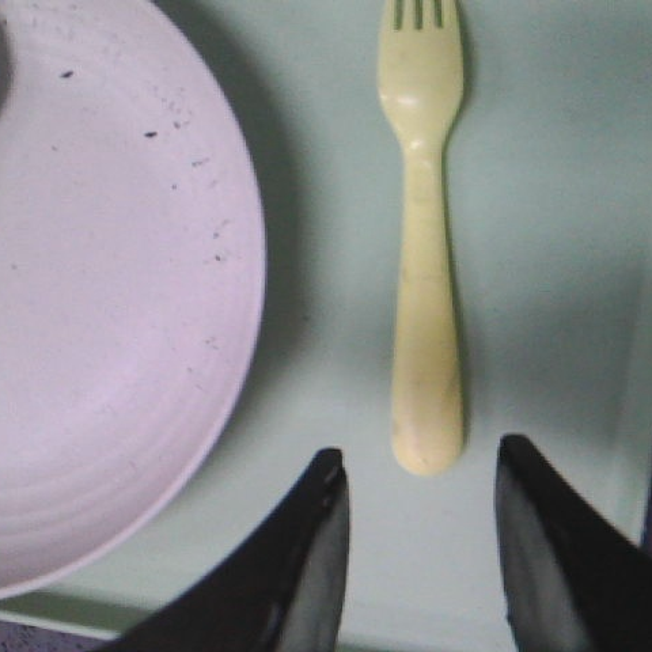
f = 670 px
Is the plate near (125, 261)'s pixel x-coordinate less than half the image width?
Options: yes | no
yes

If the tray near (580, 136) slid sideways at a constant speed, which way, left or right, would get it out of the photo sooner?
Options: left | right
right

